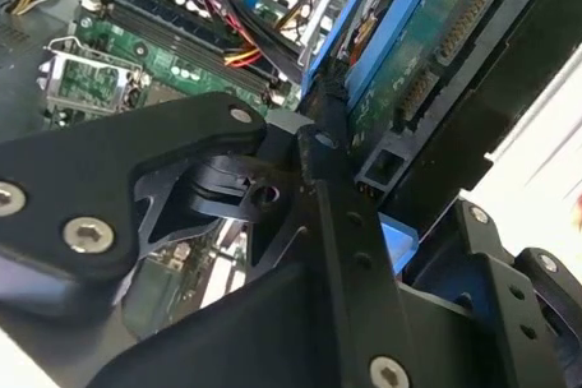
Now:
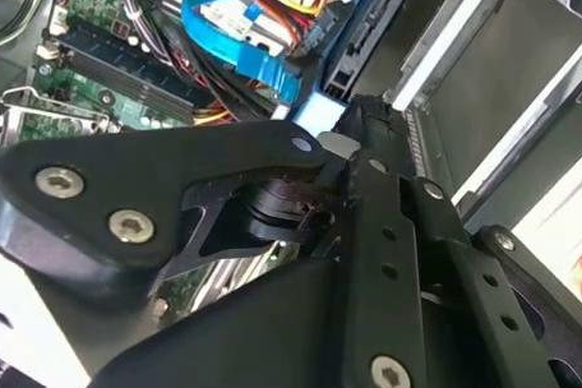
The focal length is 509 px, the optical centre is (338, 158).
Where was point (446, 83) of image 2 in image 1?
hidden
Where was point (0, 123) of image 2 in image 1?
[47, 69]
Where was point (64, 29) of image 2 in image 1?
out of view
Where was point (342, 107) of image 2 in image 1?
hidden
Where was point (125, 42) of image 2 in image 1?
out of view
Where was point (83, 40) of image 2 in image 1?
out of view
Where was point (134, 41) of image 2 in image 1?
out of view
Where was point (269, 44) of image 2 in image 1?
out of view
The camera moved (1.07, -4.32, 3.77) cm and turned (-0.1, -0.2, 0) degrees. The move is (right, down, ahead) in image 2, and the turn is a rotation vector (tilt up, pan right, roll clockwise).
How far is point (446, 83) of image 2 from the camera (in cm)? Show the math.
Same point in image 1: hidden, so can't triangulate
Depth ≈ 34.2 cm
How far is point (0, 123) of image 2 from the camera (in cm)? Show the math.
Same point in image 1: (47, 69)
Lens distortion: small
With the camera's turn undone = (47, 69) rotated by (0.1, 0.2, 0) degrees = (49, 68)
Shift in y = 68 - 123 = -55 px
Pixels from centre = 68 - 158 = -90 px
Depth = (focal length * move down - pixels from centre * move ahead) / shift = (509 * (-4.32) - (-90) * 3.77) / (-55) = (-2198.88 - (-339.3)) / (-55) = -1859.58 / (-55) = 33.8 cm
